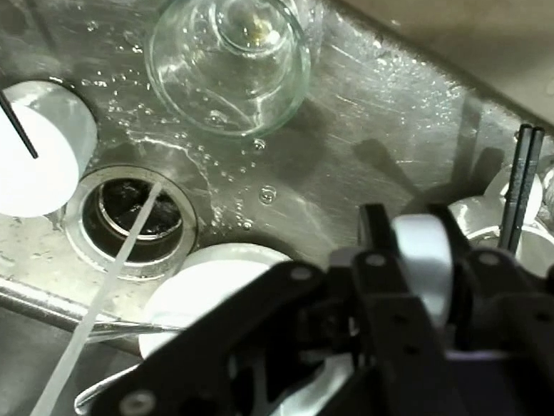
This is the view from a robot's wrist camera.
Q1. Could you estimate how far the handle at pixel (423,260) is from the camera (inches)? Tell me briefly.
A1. The handle at pixel (423,260) sits 5.4 inches from the camera.

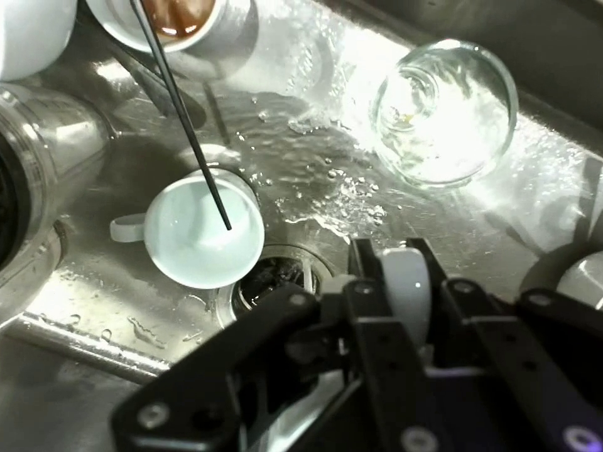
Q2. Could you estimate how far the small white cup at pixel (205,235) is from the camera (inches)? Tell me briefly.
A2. The small white cup at pixel (205,235) sits 15.9 inches from the camera.

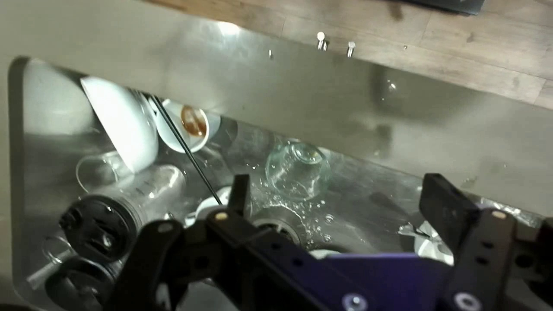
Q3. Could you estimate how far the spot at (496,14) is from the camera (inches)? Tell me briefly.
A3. The spot at (496,14) sits 42.6 inches from the camera.

